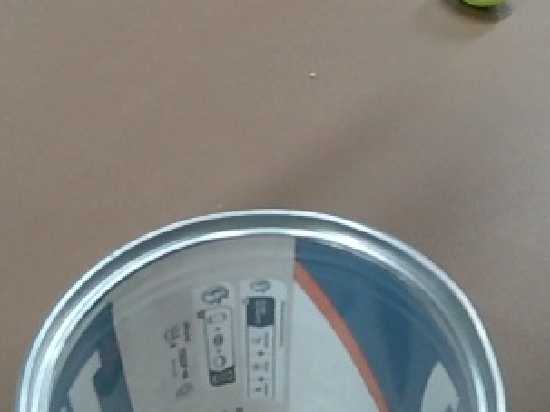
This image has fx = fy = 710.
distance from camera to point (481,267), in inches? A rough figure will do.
By my estimate, point (481,267) is 16 inches from the camera.
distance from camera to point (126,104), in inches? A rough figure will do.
By my estimate, point (126,104) is 20 inches from the camera.
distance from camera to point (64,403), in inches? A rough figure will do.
By my estimate, point (64,403) is 5 inches from the camera.
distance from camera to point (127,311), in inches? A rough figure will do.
By my estimate, point (127,311) is 5 inches from the camera.
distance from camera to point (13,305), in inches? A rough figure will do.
By my estimate, point (13,305) is 14 inches from the camera.
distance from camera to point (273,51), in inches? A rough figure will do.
By my estimate, point (273,51) is 22 inches from the camera.
